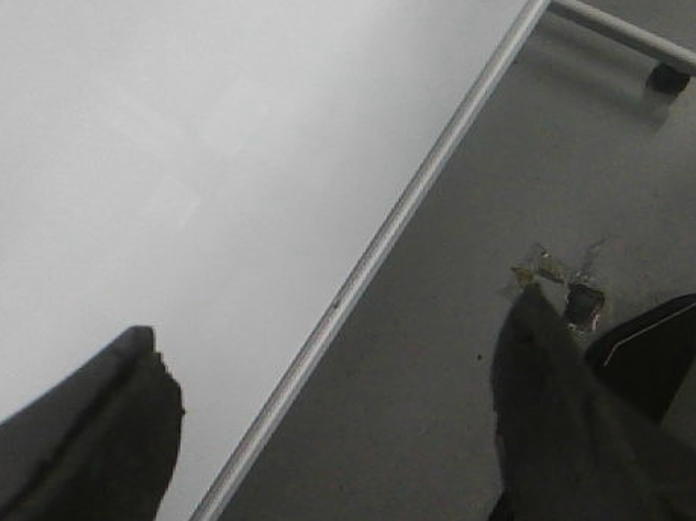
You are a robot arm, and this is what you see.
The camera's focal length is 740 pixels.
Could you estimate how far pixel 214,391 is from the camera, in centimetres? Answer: 40.0
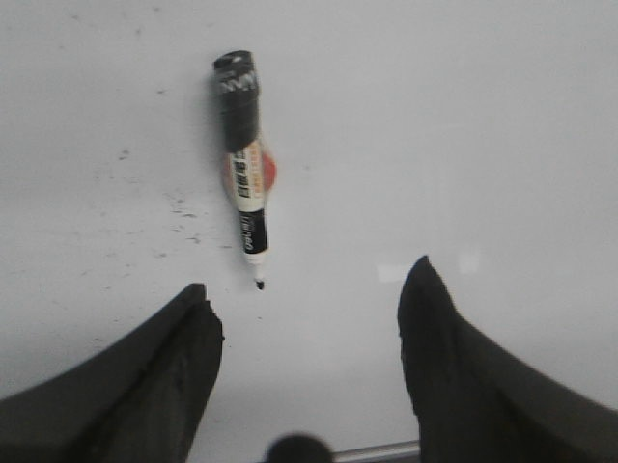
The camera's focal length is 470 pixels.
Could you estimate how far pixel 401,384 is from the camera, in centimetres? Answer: 37.0
